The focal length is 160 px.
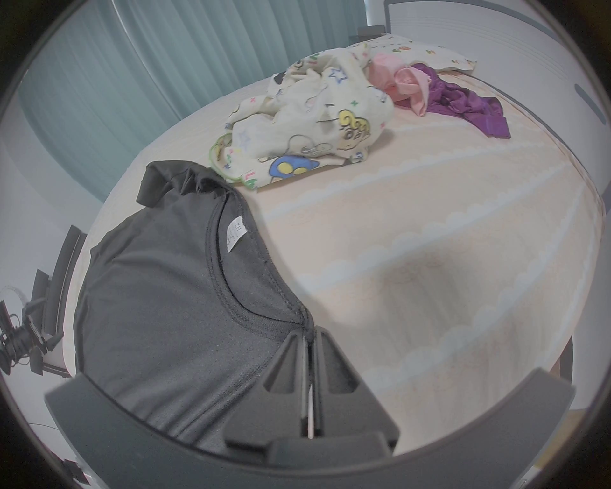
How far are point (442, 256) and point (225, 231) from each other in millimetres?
184

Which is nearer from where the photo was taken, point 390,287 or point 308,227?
point 390,287

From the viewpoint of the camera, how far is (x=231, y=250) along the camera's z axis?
0.14 metres

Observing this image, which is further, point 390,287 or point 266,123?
point 266,123

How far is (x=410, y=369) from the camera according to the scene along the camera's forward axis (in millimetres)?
74

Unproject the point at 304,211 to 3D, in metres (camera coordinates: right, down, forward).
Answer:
(-0.001, -0.030, 0.145)

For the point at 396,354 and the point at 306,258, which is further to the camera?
the point at 306,258

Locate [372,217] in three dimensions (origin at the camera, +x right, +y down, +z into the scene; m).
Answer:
(0.055, -0.022, 0.128)

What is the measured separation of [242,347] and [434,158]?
0.844 ft

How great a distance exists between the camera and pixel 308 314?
3.82 inches

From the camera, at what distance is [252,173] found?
14.8cm

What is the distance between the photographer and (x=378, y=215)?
0.13 meters

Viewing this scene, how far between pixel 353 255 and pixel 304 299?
0.155 feet

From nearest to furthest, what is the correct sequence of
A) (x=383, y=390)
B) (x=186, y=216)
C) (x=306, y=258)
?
1. (x=383, y=390)
2. (x=306, y=258)
3. (x=186, y=216)

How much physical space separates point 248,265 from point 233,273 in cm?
1.4

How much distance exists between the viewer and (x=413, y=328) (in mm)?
85

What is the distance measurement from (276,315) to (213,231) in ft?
0.34

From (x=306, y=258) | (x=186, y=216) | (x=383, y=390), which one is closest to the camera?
(x=383, y=390)

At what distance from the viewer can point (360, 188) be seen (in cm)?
14.4

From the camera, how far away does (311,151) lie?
14.0cm

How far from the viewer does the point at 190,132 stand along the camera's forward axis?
43.1 centimetres

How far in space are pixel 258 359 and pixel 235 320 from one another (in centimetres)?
3.2

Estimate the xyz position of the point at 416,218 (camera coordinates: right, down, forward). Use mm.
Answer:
(91, -21, 118)
